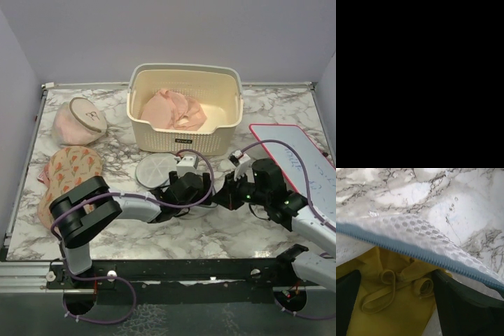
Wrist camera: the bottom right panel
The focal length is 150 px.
the mustard-yellow bra seen at [407, 311] camera depth - 15.0 cm.
TCP lateral offset to the mustard-yellow bra seen at [407, 311] - Right 1.2 cm.
